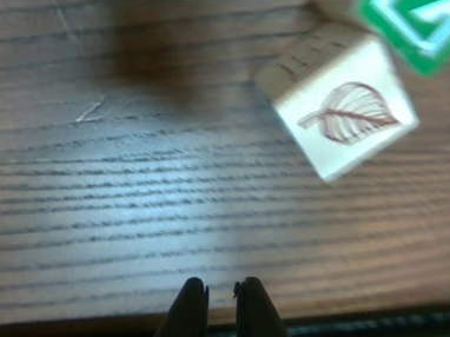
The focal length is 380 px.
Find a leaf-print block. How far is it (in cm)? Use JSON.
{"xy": [330, 81], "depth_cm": 9.7}
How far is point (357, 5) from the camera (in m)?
0.090
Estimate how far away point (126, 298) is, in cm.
16.0
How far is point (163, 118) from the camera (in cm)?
12.7
